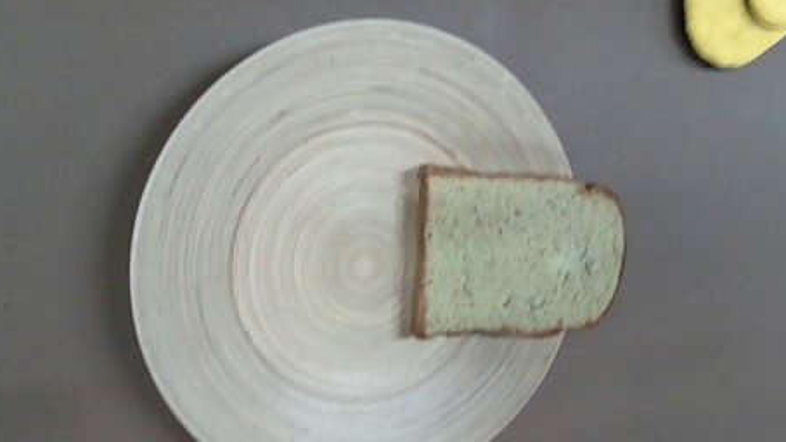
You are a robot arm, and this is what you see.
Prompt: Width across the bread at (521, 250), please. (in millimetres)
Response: Maybe 141 mm.

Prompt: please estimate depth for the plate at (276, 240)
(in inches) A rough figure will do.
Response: About 17 in.

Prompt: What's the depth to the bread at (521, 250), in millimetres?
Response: About 452 mm from the camera.

